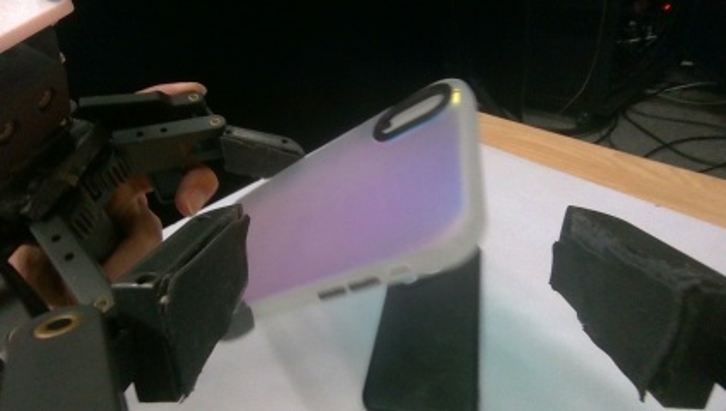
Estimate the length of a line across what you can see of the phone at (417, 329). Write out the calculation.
True size ≈ 7.6 cm
Edge pixels: (376, 329), (477, 331)
Size in pixels = √((477 - 376)² + (331 - 329)²) = 101 px
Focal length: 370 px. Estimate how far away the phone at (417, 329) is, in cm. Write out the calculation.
Depth = focal length × true size / size in pixels = 370 × 7.6 / 101 = 27.8 cm
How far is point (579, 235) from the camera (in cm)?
8.4
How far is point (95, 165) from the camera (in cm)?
15.9
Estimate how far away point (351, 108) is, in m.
1.398
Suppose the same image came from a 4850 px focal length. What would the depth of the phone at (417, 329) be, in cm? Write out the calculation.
Depth = focal length × true size / size in pixels = 4850 × 7.6 / 101 = 365.0 cm
